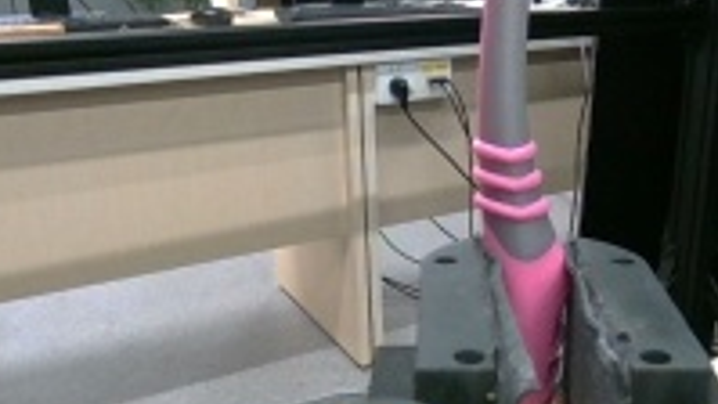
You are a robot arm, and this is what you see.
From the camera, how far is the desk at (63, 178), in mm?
1418

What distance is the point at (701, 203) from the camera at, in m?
1.329

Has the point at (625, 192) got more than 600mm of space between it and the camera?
Yes.

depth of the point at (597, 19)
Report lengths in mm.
1172

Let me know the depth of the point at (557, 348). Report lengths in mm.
105

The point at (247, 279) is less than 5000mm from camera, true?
Yes.

